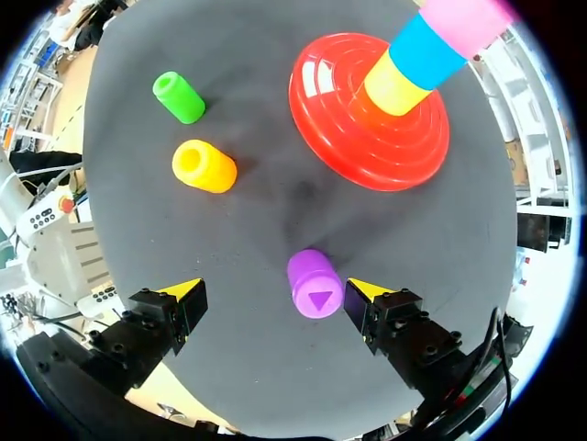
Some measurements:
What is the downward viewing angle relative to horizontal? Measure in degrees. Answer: 85
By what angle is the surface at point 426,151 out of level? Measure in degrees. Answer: 6
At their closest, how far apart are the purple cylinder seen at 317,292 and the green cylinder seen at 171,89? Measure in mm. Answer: 138
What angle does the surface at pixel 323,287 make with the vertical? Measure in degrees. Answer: 88
